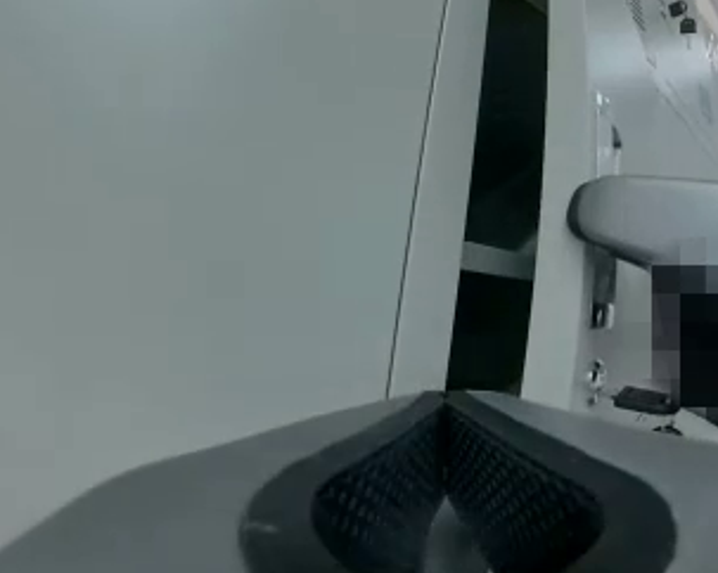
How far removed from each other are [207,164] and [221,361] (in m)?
0.066

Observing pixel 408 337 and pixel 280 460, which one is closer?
pixel 280 460

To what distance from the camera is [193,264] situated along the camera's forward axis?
117 millimetres

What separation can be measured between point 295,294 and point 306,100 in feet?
0.240

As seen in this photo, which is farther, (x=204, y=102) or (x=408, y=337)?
(x=408, y=337)

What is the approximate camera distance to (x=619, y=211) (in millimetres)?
91

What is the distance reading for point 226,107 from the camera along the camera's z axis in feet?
0.378

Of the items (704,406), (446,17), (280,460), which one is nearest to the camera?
(280,460)

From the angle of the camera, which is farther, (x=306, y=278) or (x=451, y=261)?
(x=451, y=261)

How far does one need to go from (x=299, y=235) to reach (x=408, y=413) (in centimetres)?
7.1

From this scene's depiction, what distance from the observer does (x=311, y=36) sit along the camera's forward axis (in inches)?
4.85

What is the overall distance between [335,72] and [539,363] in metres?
0.139

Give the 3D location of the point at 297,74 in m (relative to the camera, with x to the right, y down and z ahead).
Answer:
(-0.026, -0.080, 0.123)

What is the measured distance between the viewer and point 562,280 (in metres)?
0.116

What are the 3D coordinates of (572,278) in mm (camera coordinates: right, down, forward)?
(75, -1, 114)

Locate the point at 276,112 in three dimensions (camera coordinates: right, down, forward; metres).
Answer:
(-0.032, -0.062, 0.122)

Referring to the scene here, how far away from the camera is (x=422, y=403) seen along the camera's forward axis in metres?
0.108

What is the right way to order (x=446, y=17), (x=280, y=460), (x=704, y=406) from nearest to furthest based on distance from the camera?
(x=280, y=460)
(x=704, y=406)
(x=446, y=17)

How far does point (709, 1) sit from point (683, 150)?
511.7 centimetres

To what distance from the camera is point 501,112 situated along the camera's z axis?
177 mm

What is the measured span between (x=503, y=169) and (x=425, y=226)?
0.069m

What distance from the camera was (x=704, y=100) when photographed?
14.18 inches

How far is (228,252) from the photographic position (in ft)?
0.399
